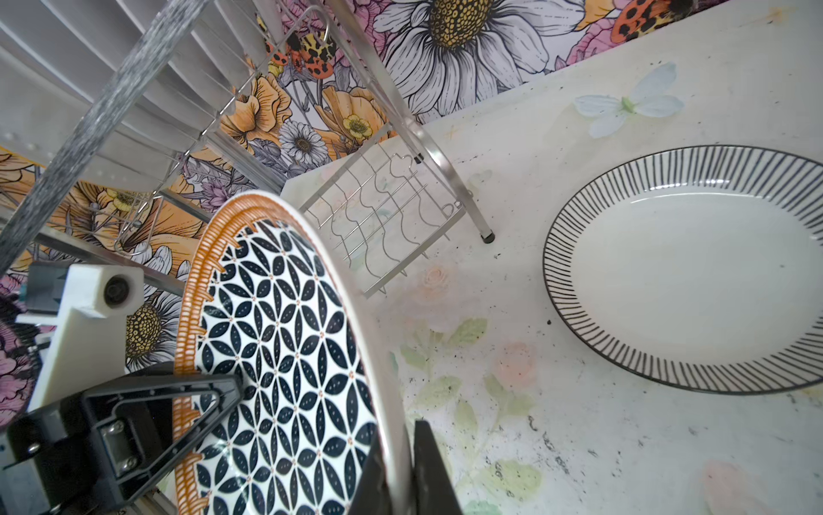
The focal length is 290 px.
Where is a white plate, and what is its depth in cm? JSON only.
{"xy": [684, 251], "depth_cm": 26.9}
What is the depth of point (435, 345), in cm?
36.0
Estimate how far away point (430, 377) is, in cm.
34.5
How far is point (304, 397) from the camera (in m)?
0.155
